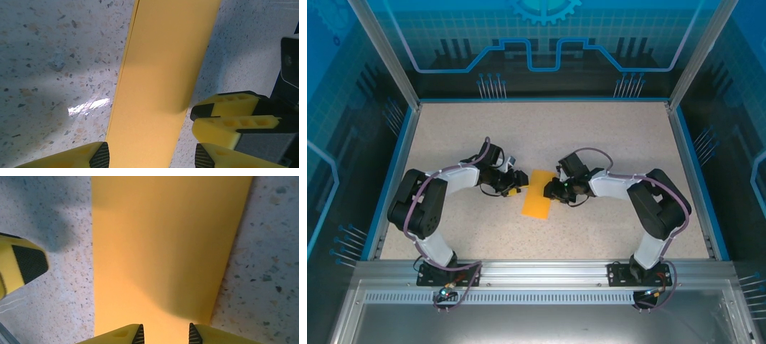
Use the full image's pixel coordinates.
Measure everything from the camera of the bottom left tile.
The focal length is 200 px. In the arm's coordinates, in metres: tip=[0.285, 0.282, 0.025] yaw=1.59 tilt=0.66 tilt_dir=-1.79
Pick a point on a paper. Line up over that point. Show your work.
Paper: pixel (168, 227)
Spot straight below the gripper: (185, 317)
Gap right in the image ≈ -0.011 m
Gap up in the image ≈ 0.047 m
Image right, in the arm's axes = (cos(yaw), sin(yaw)) = (cos(1.59), sin(1.59)) = (-0.019, 1.000)
Image up, in the arm's axes = (-sin(yaw), cos(yaw)) = (-1.000, -0.019)
Move = gap right · image right + gap up · image up = -0.011 · (-0.019, 1.000) + 0.047 · (-1.000, -0.019) = (-0.047, -0.012) m
New position = tip + move = (0.285, 0.282) + (-0.047, -0.012) = (0.238, 0.270) m
Length of the move = √((-0.047)² + (-0.012)²) = 0.049 m
Already lined up (within 0.02 m)? 0.049 ≥ 0.02, so no
